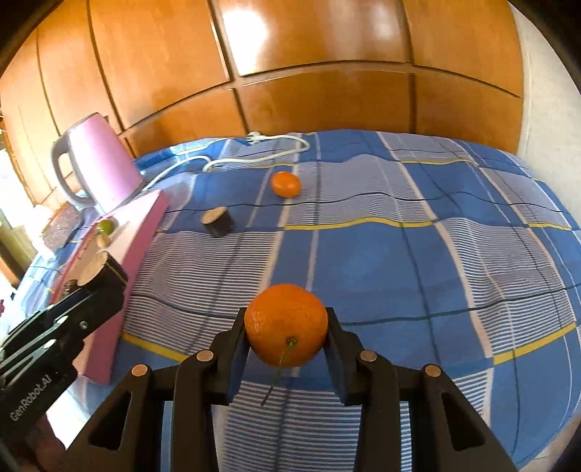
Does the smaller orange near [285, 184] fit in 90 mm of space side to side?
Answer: yes
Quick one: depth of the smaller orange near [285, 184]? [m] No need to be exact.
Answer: Approximately 0.27 m.
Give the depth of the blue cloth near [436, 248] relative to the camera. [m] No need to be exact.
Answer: Roughly 0.17 m.
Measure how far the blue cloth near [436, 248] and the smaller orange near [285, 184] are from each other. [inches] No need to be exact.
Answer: Just about 7 in.
